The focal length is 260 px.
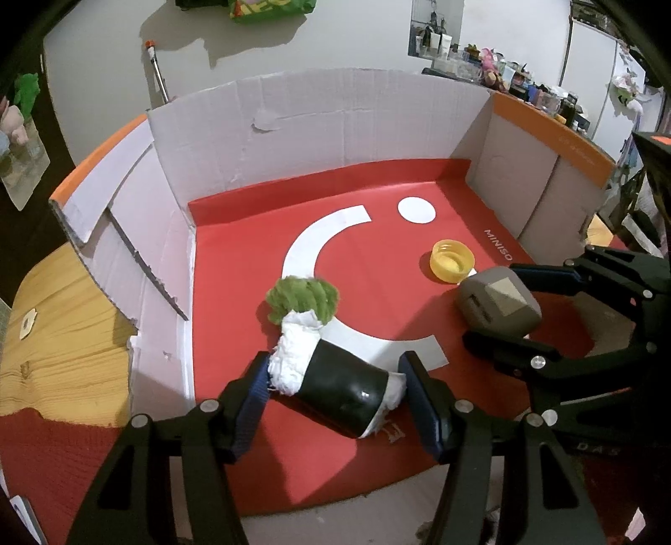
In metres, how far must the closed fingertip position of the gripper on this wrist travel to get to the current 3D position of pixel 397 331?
0.037

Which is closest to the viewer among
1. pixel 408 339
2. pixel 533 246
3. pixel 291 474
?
pixel 291 474

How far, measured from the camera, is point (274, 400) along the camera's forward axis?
0.115 m

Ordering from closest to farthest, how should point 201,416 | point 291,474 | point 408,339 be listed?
1. point 201,416
2. point 291,474
3. point 408,339

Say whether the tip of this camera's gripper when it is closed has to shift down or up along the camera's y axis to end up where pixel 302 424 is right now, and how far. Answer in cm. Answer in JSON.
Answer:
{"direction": "down", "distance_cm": 2.8}

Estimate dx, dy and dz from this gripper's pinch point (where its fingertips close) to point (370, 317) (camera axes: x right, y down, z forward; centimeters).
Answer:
(2.0, -1.9, 1.4)

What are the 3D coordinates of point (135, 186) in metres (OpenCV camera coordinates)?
(-0.106, -0.055, 0.097)

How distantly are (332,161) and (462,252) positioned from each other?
0.390 feet

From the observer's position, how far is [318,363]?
0.346 ft

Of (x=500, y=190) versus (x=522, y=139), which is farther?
(x=500, y=190)

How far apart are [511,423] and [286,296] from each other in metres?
0.112

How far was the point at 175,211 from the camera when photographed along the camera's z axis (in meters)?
0.153

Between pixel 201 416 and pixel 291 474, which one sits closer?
pixel 201 416

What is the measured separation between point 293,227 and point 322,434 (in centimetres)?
14.1

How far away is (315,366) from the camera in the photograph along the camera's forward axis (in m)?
0.104

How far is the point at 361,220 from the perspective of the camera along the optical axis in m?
0.192

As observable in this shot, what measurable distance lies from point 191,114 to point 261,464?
20.4cm

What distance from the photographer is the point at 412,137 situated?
180 mm

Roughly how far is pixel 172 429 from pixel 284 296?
0.265 ft

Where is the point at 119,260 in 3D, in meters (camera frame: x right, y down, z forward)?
(-0.095, -0.013, 0.083)

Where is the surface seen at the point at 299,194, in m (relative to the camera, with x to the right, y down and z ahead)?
(-0.030, -0.076, 0.194)

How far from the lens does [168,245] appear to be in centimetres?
13.5

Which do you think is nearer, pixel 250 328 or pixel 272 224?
pixel 250 328

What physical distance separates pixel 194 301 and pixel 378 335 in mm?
117

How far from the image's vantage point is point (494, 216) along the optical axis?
0.650ft

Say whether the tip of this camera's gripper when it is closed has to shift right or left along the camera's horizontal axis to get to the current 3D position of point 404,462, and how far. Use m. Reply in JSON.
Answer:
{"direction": "right", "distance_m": 0.031}

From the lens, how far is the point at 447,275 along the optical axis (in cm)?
15.6
